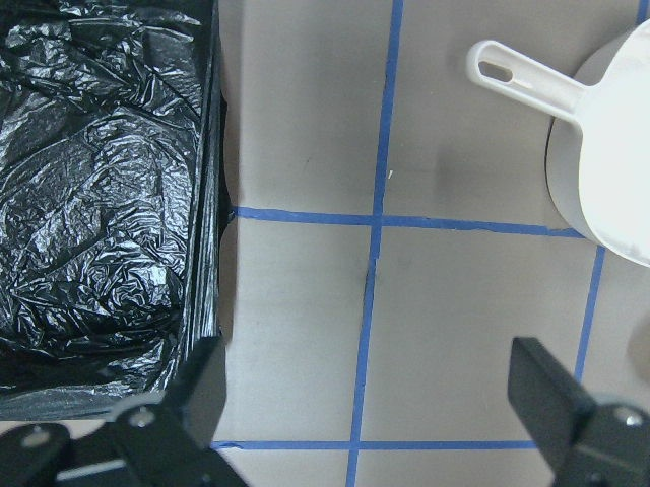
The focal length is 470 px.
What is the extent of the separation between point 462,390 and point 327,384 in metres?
0.139

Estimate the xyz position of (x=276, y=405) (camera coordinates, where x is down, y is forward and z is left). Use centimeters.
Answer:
(15.7, 45.3, 5.1)

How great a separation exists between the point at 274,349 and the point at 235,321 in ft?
0.153

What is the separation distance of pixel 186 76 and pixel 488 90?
0.274m

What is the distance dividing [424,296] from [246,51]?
0.281 metres

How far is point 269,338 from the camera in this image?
1.462ft

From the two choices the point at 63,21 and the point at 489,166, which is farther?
the point at 489,166

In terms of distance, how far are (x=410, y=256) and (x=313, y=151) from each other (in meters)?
0.138

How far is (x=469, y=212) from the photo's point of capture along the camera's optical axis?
1.520 ft

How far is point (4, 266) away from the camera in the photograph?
1.316 feet

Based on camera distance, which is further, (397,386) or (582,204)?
(397,386)

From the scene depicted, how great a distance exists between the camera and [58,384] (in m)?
0.399

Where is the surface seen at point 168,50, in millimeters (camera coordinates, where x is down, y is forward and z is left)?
(-160, 390, 134)

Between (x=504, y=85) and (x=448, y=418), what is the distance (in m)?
0.323

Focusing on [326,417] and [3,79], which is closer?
[3,79]

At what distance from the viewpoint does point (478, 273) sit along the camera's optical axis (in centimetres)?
47.3

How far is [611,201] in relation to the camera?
1.525 feet

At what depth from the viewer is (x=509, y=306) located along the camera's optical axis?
479mm

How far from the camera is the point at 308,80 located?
41.9 centimetres

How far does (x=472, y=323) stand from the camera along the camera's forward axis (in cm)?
47.5

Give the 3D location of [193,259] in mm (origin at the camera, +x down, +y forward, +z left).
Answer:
(14, 386, 112)
